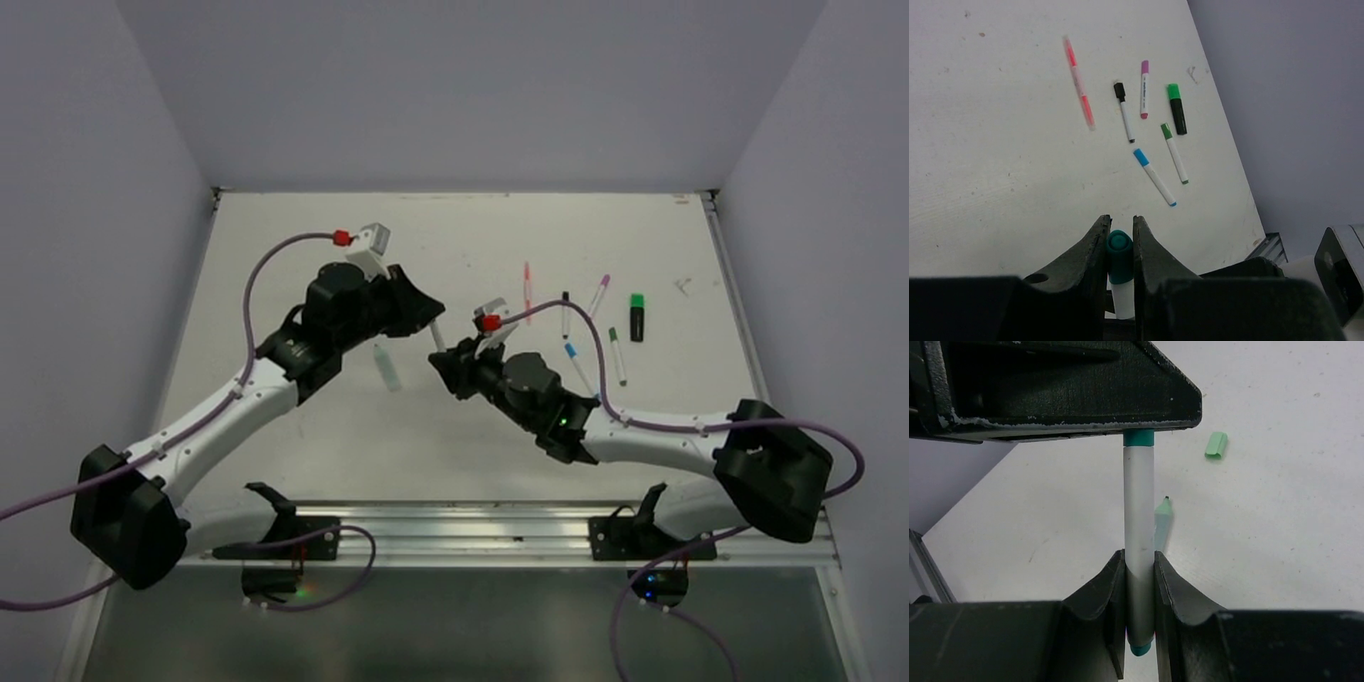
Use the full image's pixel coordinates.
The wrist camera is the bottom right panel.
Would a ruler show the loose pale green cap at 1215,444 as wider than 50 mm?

No.

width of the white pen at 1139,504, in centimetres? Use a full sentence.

The white pen at 1139,504 measures 1.2 cm across.

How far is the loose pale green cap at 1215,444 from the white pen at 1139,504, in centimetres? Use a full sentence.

The estimated distance from the white pen at 1139,504 to the loose pale green cap at 1215,444 is 30.1 cm.

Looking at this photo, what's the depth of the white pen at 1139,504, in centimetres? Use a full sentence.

The z-distance from the camera to the white pen at 1139,504 is 11.4 cm.

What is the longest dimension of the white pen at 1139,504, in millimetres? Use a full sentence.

The length of the white pen at 1139,504 is about 83 mm.

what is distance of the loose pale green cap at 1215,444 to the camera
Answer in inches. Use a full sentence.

The estimated depth of the loose pale green cap at 1215,444 from the camera is 15.0 in.

